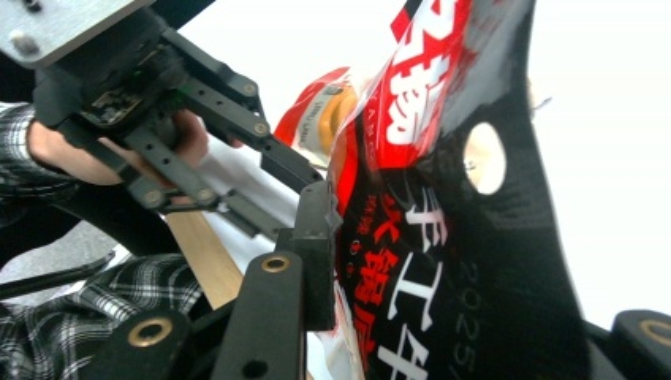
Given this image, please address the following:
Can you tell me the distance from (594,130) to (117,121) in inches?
9.30

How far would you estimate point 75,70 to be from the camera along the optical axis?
0.487 ft

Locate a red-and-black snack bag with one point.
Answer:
[443,262]

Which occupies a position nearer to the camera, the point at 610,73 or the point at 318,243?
the point at 318,243

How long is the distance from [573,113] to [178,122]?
22.4 cm

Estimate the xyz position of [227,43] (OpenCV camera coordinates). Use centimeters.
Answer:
(-12.0, -16.3, 38.3)

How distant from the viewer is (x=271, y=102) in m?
0.296

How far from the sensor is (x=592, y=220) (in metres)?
0.155

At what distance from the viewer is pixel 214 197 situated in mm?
159

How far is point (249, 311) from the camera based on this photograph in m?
0.061

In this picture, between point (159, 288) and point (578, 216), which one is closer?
point (578, 216)

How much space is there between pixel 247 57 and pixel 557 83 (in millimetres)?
276

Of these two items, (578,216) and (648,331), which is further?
(578,216)

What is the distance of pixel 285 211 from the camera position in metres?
0.228

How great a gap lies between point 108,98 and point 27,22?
0.042 meters

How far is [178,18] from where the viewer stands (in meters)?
0.497

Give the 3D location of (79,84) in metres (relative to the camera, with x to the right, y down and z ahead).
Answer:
(-0.113, -0.046, 0.151)

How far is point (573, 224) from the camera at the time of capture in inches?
6.19
